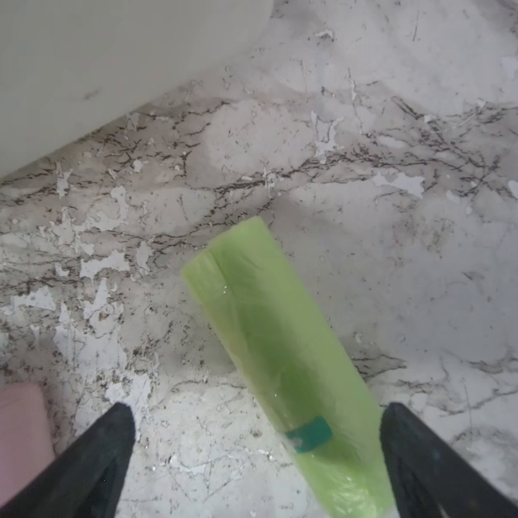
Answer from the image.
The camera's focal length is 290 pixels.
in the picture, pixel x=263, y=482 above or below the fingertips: below
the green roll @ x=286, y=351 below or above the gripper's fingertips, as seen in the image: above
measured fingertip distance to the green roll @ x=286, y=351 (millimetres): 37
